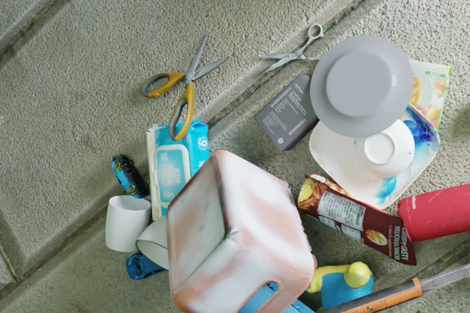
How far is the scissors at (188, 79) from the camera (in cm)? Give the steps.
Edges: (140, 90), (208, 37)
Physical size parallel to the image plane ≈ 16.2 cm
Size in pixels = √((208 − 140)² + (90 − 37)²) = 86 px
Focal length ≈ 610 px
Depth = focal length × physical size ÷ size in pixels = 610 × 16.2 ÷ 86 = 114.9 cm
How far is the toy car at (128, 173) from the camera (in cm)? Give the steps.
Edges: (115, 154), (141, 198)
Physical size parallel to the image plane ≈ 10.1 cm
Size in pixels = √((141 − 115)² + (198 − 154)²) = 51 px
Depth = focal length × physical size ÷ size in pixels = 610 × 10.1 ÷ 51 = 120.8 cm
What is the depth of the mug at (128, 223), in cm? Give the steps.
Edges: (127, 194), (127, 252)
Physical size parallel to the image plane ≈ 11.4 cm
Size in pixels = 252 − 194 = 58 px
Depth = focal length × physical size ÷ size in pixels = 610 × 11.4 ÷ 58 = 119.9 cm
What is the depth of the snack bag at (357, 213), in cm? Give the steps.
Edges: (299, 191), (415, 256)
Physical size parallel to the image plane ≈ 21.9 cm
Size in pixels = √((415 − 299)² + (256 − 191)²) = 133 px
Depth = focal length × physical size ÷ size in pixels = 610 × 21.9 ÷ 133 = 100.4 cm
